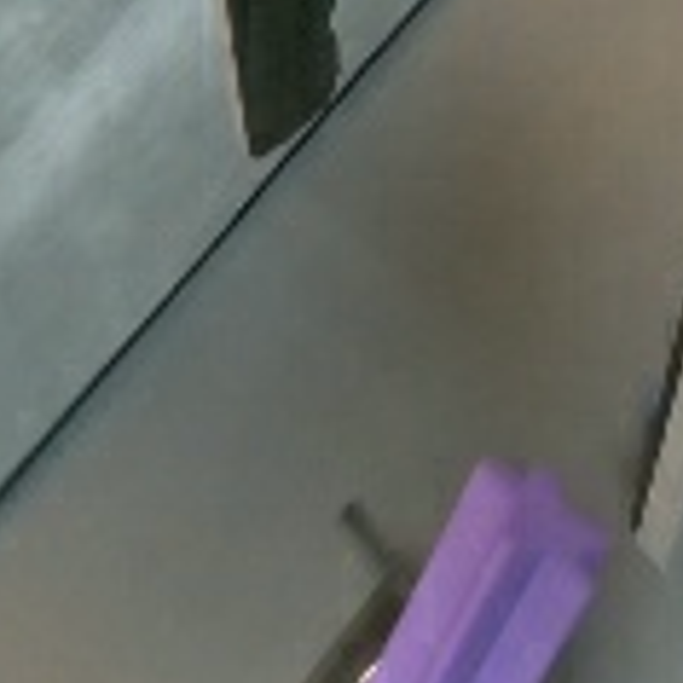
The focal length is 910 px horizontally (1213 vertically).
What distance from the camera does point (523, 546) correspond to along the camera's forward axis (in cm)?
23.6

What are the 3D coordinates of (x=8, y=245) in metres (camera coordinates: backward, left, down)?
(-0.417, 0.146, -0.031)

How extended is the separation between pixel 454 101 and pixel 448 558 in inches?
8.60

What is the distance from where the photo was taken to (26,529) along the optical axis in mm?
425

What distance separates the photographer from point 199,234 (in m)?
0.436

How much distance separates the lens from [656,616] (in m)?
0.336

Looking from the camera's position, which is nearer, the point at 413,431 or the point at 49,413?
the point at 413,431

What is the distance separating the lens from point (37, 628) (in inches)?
16.05

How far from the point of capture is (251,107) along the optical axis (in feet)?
0.544

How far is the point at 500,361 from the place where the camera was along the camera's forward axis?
0.387 meters

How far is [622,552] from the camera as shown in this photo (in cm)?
34.7

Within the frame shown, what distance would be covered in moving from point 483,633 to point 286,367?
0.186 meters

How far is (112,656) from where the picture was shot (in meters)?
0.393

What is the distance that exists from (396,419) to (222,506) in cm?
8.2

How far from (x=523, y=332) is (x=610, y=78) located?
10.2 cm

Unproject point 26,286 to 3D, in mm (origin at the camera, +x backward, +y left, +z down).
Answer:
(-420, 140, -18)

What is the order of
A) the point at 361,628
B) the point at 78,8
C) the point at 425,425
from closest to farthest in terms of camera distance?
the point at 361,628 → the point at 425,425 → the point at 78,8

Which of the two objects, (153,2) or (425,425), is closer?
(425,425)

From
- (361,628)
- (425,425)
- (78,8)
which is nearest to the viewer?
(361,628)

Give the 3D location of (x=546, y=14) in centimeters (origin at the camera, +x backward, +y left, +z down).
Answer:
(-43.6, -9.8, -11.6)

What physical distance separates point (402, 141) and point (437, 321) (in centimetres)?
7.3

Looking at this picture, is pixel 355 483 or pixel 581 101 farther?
pixel 581 101

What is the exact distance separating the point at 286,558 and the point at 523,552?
0.168 m
